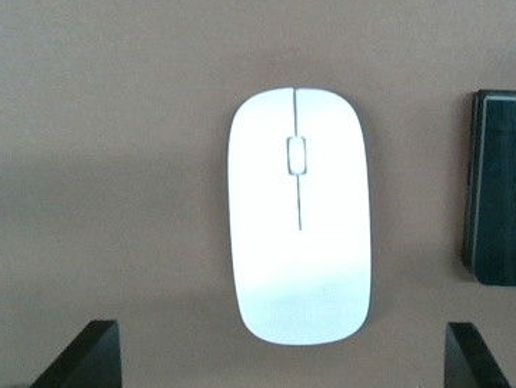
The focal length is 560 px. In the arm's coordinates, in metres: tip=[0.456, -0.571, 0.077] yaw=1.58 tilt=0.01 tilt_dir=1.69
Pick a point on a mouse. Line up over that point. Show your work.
Mouse: pixel (300, 214)
Spot straight below the gripper: (289, 288)
Offset right in the picture ~ 0.005 m
Offset up in the picture ~ 0.031 m
Picture right, in the arm's axes = (cos(yaw), sin(yaw)) = (cos(1.58), sin(1.58)) = (-0.009, 1.000)
Picture up, in the arm's axes = (-sin(yaw), cos(yaw)) = (-1.000, -0.009)
Move = offset right * picture right + offset up * picture up = 0.005 * (-0.009, 1.000) + 0.031 * (-1.000, -0.009) = (-0.031, 0.005) m
New position = tip + move = (0.456, -0.571) + (-0.031, 0.005) = (0.425, -0.566) m
Distance to move = sqrt((-0.031)**2 + 0.005**2) = 0.031 m
Already lined up (within 0.02 m)? 0.031 >= 0.02, so no
